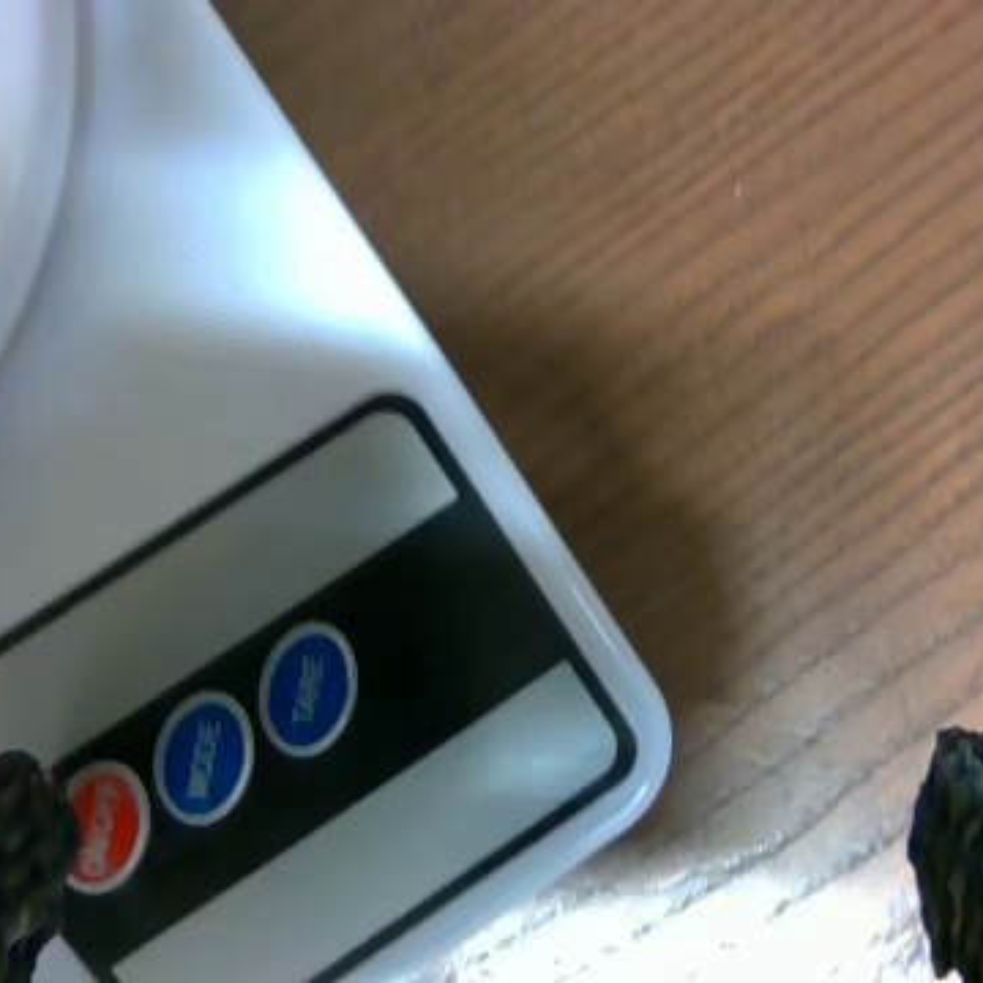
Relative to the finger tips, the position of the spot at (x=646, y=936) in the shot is lower.
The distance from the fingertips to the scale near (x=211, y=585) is 4 cm.
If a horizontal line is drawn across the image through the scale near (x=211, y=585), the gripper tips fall below it.
